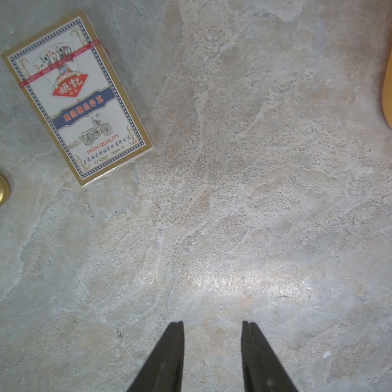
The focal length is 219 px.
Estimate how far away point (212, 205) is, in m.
0.183
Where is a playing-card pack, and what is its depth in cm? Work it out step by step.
Location: (77, 98)
Edges: (43, 120), (118, 78)
Size in pixels = √((118 - 43)² + (120 - 78)²) = 86 px
Physical size ≈ 5.5 cm
Distance from the camera = focal length × physical size / size in pixels = 219 × 5.5 / 86 = 14.0 cm
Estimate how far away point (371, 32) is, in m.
0.170
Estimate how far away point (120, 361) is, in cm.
20.2
